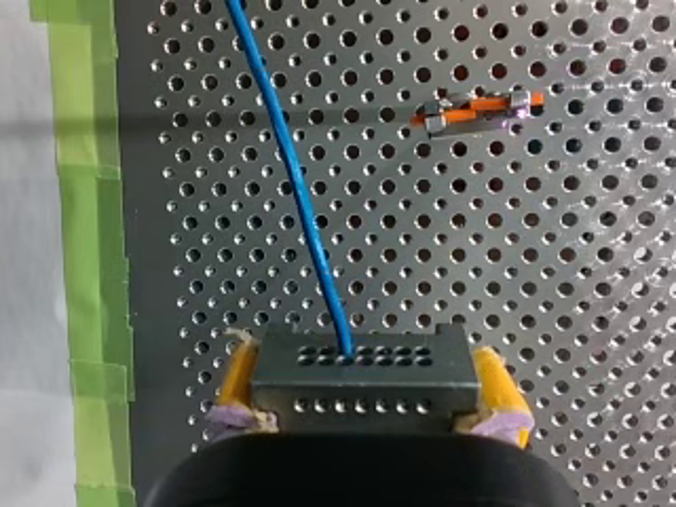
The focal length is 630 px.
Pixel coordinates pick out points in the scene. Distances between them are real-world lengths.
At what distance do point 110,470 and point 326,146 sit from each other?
26.5cm

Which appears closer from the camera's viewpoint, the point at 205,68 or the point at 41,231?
the point at 205,68

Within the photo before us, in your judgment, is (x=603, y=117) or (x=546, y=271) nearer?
(x=603, y=117)

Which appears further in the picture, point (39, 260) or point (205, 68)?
point (39, 260)

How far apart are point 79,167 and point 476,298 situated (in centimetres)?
25.0

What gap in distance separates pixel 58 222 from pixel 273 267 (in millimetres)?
138

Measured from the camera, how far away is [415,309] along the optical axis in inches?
14.80

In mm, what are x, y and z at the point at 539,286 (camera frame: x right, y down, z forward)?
(116, 19, 361)

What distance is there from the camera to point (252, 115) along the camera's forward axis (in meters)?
0.370

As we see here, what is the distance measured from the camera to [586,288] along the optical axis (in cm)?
35.7

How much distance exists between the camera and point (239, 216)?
0.380 metres

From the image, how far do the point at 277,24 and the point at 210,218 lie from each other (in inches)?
4.61

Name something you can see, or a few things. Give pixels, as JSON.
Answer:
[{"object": "blue cable", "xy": [296, 191]}, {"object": "dark grey connector", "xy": [362, 372]}, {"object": "orange clip", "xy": [478, 113]}]

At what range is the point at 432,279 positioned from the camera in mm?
370

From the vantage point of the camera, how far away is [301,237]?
0.378m

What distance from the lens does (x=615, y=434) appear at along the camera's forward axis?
0.377 metres

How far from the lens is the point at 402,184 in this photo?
361 millimetres

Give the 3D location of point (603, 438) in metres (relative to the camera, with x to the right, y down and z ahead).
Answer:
(0.158, 0.110, 0.374)
